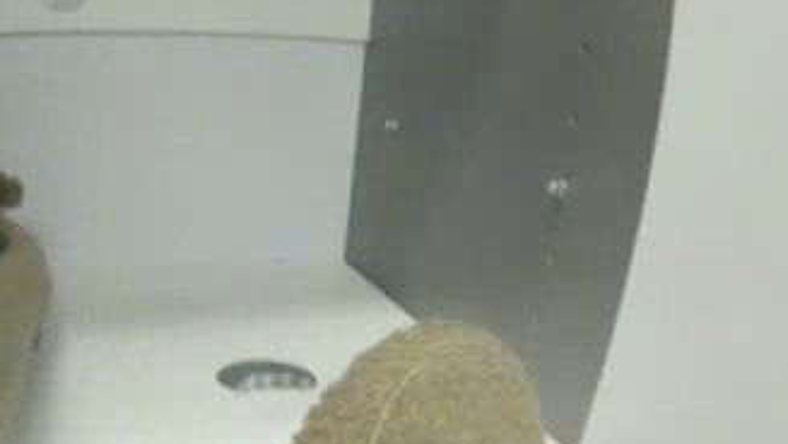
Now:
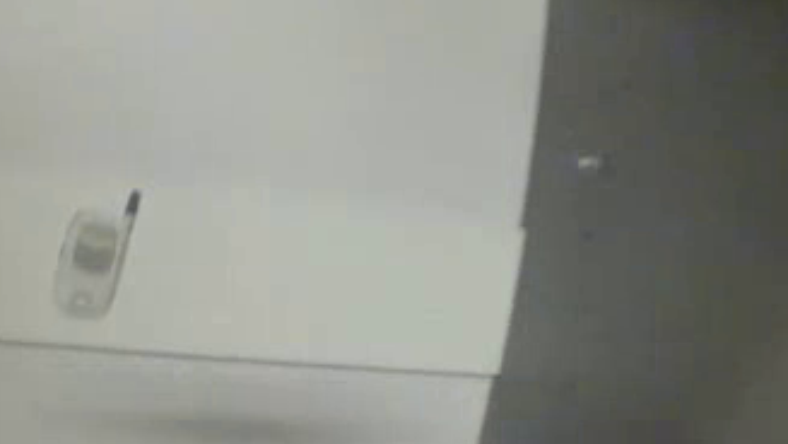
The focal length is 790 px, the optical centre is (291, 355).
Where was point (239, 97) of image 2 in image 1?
out of view
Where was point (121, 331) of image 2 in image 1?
[92, 18]
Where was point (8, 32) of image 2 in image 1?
out of view
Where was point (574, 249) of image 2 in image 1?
out of view
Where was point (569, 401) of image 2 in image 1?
[413, 43]
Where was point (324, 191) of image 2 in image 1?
out of view
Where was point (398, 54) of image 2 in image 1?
out of view
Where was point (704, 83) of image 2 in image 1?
out of view
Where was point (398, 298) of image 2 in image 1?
out of view
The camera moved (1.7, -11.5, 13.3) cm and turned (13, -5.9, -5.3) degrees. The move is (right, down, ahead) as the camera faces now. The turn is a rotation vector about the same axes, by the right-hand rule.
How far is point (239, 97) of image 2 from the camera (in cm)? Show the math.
Same point in image 1: out of view, so can't triangulate
Depth ~ 30.7 cm
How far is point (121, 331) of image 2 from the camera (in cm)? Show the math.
Same point in image 1: (92, 18)
Lens distortion: too large to triangulate
Depth ~ 32.0 cm
